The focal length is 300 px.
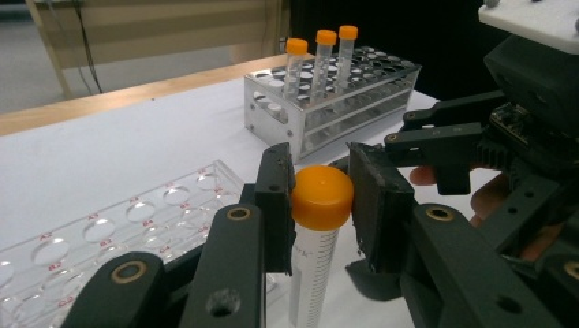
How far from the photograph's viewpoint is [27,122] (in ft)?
1.32

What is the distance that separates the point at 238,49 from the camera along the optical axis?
7.066 feet

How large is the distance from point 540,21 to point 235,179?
0.586 feet

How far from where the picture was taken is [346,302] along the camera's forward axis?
22.2 centimetres

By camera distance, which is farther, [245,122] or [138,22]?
[138,22]

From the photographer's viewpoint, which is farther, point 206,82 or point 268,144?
point 206,82

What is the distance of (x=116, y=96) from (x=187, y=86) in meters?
0.11

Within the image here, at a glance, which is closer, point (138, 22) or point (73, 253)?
point (73, 253)

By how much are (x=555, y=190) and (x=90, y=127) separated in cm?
44.1

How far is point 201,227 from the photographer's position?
0.18 m

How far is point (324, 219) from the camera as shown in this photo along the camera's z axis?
0.09 meters

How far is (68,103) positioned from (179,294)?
0.51 metres

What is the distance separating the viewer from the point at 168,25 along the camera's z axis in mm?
1440

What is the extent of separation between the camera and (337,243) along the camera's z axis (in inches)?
10.40

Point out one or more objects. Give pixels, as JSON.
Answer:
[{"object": "clear graduated tube", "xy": [310, 272]}]

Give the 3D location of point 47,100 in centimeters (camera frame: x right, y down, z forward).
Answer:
(-145.0, -38.0, 175.9)

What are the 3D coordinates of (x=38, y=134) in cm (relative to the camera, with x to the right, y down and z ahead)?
(-30.0, -3.5, 35.2)

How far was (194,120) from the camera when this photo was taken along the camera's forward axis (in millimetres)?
402
